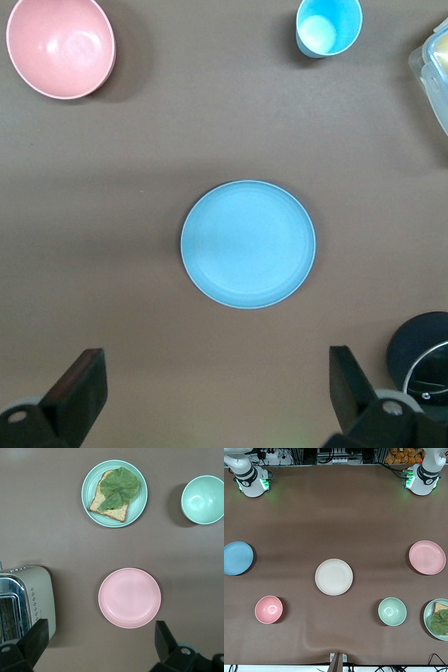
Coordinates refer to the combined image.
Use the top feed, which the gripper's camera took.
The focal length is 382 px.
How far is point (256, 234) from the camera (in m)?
0.585
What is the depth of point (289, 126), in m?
0.551
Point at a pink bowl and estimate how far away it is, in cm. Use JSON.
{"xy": [62, 42], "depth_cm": 51.3}
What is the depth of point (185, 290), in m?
0.609
